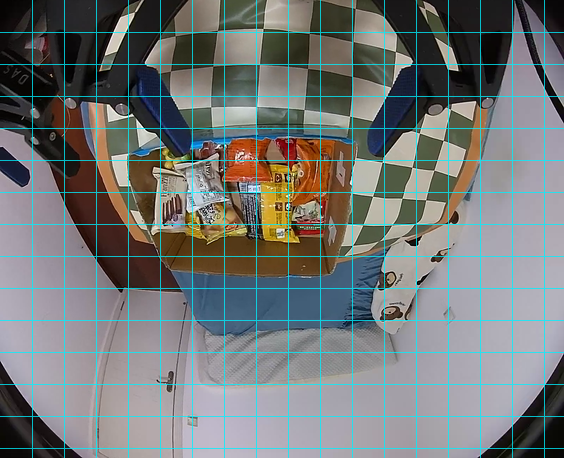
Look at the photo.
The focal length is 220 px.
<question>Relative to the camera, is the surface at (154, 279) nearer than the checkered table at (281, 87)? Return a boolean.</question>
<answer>false</answer>
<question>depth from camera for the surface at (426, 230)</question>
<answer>0.5m from the camera.</answer>
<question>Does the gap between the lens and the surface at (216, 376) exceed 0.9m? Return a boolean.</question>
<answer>true</answer>
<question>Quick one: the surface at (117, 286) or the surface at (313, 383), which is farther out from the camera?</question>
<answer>I think the surface at (117, 286).</answer>
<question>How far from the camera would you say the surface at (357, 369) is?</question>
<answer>It's 1.4m away.</answer>
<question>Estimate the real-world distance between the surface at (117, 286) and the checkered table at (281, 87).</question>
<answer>It's about 2.7m.</answer>
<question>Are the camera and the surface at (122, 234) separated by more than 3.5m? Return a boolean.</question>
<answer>false</answer>
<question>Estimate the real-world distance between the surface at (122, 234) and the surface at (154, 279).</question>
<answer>Just about 0.6m.</answer>
